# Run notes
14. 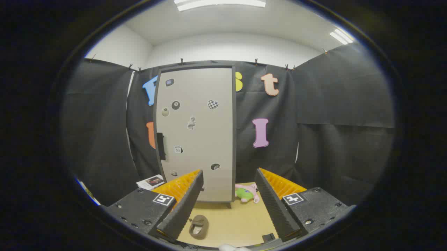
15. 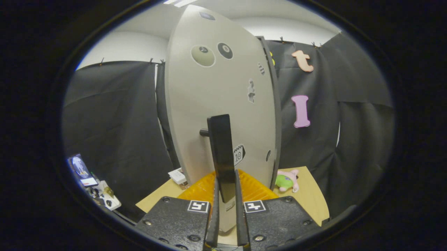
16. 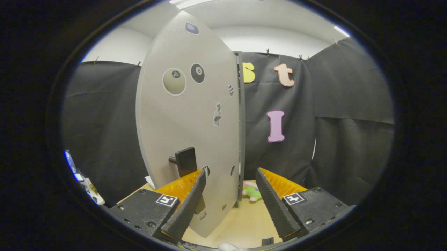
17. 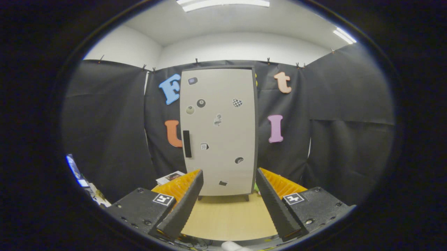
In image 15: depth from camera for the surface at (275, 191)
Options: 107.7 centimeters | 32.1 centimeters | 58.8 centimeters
58.8 centimeters
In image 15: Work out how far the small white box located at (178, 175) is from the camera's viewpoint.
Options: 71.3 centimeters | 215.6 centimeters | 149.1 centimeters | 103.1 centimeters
71.3 centimeters
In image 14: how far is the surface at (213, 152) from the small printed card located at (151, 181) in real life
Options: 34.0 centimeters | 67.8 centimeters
67.8 centimeters
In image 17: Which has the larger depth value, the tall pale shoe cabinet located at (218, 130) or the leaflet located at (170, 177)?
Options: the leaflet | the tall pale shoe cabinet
the leaflet
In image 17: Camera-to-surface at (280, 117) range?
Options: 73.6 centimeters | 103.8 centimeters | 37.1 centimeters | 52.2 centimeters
103.8 centimeters
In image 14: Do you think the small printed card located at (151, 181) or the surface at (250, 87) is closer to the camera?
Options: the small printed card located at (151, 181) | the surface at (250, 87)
the small printed card located at (151, 181)
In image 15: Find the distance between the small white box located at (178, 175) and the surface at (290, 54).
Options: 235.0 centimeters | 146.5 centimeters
146.5 centimeters
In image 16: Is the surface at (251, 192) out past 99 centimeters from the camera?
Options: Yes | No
No
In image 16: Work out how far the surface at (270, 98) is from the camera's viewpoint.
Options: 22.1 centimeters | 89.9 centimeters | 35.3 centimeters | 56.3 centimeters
89.9 centimeters
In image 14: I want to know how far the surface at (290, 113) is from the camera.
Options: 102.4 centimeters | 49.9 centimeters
102.4 centimeters
